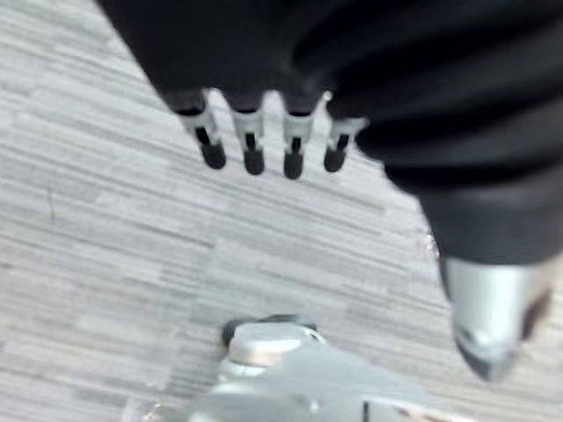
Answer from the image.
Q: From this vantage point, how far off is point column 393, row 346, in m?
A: 0.605
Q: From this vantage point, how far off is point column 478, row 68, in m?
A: 0.072
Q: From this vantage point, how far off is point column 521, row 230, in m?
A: 0.103
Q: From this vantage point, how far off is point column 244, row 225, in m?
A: 0.606
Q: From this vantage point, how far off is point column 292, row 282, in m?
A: 0.594
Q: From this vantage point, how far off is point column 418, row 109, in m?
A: 0.083
